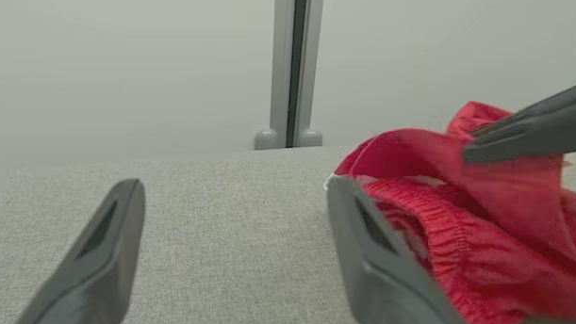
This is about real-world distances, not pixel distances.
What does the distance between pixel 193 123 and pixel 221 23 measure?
17.3 cm

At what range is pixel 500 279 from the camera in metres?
0.245

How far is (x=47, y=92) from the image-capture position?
2.232 feet

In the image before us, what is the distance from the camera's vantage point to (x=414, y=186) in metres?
0.271

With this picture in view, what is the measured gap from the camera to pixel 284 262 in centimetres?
29.0

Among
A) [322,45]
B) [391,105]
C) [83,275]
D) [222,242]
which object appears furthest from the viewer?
[391,105]

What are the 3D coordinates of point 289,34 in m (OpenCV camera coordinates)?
(0.002, -0.202, 0.732)

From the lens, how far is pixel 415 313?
72 mm

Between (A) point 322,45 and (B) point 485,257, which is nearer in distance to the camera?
(B) point 485,257

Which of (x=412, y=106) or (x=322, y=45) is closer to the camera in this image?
(x=322, y=45)

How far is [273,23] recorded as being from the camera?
71.7 cm

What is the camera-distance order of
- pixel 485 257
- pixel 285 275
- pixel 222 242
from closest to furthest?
pixel 485 257
pixel 285 275
pixel 222 242

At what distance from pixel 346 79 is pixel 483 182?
0.553 metres

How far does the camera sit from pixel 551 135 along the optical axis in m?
0.225

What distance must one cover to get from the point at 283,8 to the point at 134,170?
1.343 feet

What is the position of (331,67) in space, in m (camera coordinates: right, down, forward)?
(0.069, -0.155, 0.764)

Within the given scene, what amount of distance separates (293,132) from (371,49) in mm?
193

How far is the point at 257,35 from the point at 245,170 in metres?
0.371

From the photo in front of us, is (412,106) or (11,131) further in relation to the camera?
(412,106)

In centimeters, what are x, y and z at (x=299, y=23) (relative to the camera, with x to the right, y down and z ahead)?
(1.7, -22.0, 73.4)

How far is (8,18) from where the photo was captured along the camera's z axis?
61.6 centimetres

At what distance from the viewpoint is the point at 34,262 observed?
0.915 ft

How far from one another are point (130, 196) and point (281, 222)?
24.3 cm
